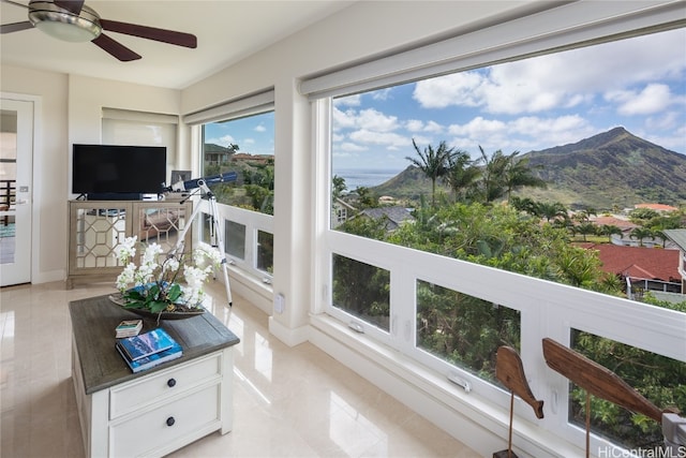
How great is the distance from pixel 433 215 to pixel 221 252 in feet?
7.66

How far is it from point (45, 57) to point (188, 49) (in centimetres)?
155

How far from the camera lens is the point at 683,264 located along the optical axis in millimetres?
1299

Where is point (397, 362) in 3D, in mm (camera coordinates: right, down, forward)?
(317, 779, 2133)

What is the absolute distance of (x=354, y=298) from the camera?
261 cm

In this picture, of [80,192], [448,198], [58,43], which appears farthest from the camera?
[80,192]

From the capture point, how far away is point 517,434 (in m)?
1.59

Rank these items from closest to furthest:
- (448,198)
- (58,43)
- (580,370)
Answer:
(580,370)
(448,198)
(58,43)

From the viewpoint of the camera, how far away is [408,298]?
2.18m

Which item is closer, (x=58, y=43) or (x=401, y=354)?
(x=401, y=354)

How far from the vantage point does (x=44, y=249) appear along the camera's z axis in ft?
13.6

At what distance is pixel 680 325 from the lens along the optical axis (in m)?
1.23

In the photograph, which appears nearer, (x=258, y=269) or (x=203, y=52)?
(x=203, y=52)

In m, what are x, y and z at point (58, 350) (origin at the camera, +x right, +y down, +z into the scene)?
(-2.04, 0.87, 2.61)

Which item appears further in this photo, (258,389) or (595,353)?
(258,389)

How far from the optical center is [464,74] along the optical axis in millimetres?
1855

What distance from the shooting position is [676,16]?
3.87 feet

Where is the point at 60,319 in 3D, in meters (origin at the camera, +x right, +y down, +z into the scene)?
(-2.46, 0.78, 3.17)

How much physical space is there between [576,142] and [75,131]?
4830 millimetres

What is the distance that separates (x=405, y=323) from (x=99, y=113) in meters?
4.26

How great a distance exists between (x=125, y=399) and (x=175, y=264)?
0.69 metres

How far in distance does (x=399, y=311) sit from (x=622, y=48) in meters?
1.63

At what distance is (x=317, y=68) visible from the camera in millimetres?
2432
